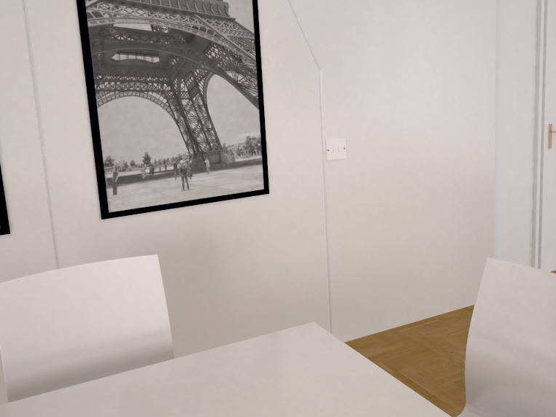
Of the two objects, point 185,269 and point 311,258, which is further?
point 311,258

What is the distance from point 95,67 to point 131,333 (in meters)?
1.20

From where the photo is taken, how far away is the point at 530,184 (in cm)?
413

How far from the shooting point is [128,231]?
2.87m

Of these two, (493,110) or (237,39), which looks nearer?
(237,39)

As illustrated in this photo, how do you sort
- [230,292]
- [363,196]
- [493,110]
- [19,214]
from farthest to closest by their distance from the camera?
[493,110]
[363,196]
[230,292]
[19,214]

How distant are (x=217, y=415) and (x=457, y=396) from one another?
5.58ft

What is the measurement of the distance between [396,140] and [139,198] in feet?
4.56

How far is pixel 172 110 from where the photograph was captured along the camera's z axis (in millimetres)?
2834

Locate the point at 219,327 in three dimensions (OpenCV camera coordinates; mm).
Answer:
(-277, 573, 3151)

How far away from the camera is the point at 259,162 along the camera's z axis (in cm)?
306

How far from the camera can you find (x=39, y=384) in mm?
1900

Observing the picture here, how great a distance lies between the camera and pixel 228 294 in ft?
10.3

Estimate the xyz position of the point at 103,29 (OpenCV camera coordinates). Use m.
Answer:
(-0.71, -0.73, 2.65)

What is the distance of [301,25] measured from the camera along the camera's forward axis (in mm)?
3044

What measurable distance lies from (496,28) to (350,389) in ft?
9.52

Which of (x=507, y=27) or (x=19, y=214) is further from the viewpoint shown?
(x=507, y=27)

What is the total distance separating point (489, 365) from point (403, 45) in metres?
1.98

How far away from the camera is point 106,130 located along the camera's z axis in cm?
273

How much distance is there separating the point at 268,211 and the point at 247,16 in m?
0.92

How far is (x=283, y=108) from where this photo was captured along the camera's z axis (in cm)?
308

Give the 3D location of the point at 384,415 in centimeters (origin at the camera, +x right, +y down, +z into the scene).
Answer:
(24, 46, 145)

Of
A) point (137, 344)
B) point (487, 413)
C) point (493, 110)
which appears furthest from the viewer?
point (493, 110)
